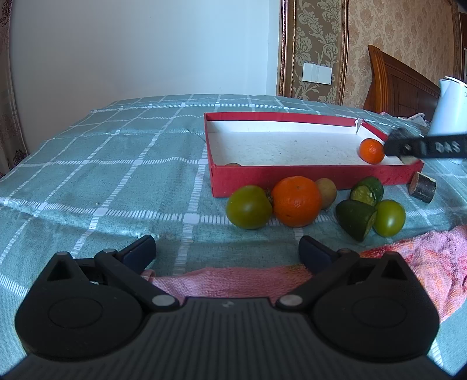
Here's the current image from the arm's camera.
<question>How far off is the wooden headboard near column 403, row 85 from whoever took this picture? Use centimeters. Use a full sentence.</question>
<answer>Seen from the camera, the wooden headboard near column 403, row 85 lies at a depth of 96.5 cm.</answer>
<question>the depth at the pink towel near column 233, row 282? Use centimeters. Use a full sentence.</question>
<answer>The pink towel near column 233, row 282 appears at a camera distance of 11.6 cm.</answer>
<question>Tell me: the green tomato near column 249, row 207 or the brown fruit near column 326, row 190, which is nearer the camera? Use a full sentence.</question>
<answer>When the green tomato near column 249, row 207 and the brown fruit near column 326, row 190 are compared by distance to the camera, the closer is the green tomato.</answer>
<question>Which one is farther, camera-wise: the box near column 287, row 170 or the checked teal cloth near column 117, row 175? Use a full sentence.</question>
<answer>Of the box near column 287, row 170 and the checked teal cloth near column 117, row 175, the more remote from the camera is the checked teal cloth.</answer>
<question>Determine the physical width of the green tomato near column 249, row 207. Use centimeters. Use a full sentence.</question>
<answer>Width-wise, the green tomato near column 249, row 207 comes in at 3.4 cm.</answer>
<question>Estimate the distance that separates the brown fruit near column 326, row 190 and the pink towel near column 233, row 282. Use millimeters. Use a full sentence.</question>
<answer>From the brown fruit near column 326, row 190 to the pink towel near column 233, row 282 it is 122 mm.</answer>
